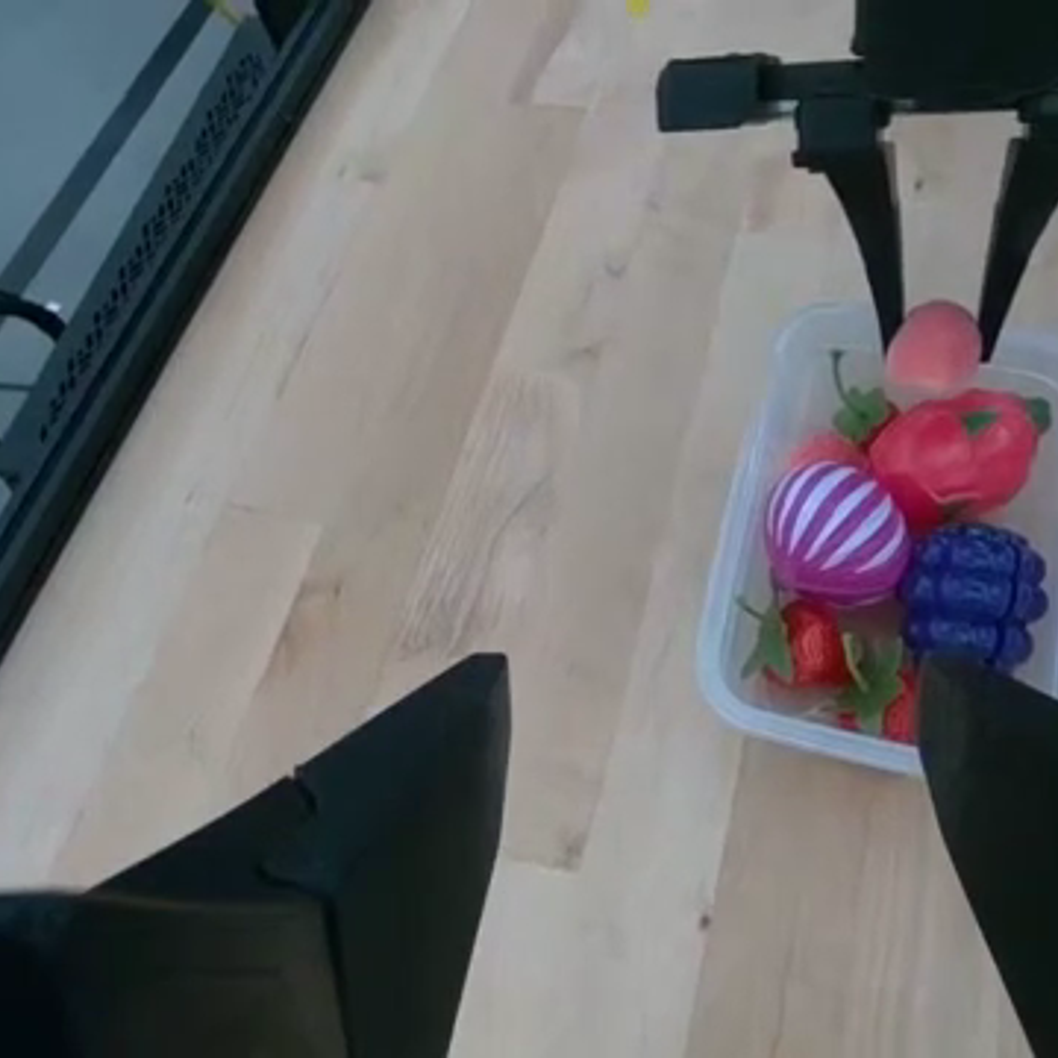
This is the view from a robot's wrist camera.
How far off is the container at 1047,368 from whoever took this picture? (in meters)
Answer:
0.35 meters
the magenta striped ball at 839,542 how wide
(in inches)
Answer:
2 inches
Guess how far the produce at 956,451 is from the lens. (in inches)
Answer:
13 inches
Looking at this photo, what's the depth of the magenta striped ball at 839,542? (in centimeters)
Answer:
32 centimeters
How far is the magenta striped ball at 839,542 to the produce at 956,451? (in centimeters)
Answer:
6 centimeters
